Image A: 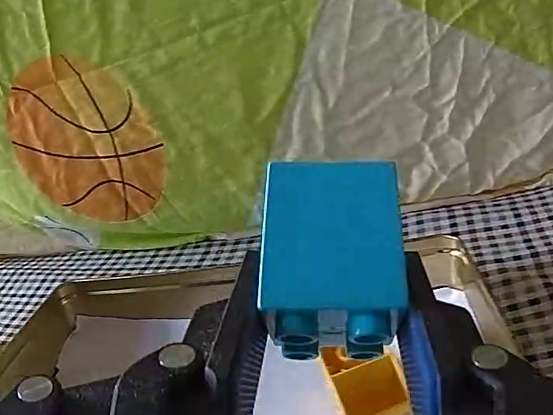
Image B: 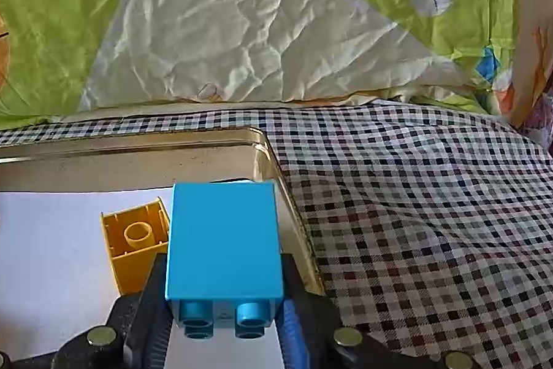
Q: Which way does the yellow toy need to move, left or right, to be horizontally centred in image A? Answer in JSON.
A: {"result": "left"}
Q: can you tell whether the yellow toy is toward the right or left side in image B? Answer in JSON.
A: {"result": "left"}
